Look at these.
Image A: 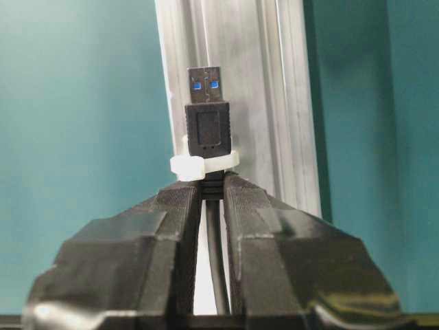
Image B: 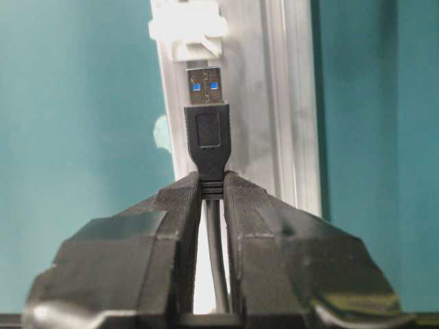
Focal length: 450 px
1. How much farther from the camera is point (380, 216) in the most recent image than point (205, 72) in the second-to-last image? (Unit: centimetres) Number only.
5.8
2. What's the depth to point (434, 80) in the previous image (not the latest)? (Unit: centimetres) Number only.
20.6
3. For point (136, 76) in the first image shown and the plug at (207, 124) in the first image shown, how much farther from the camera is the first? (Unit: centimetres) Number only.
5.6
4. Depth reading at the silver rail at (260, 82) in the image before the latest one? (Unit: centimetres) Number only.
19.2
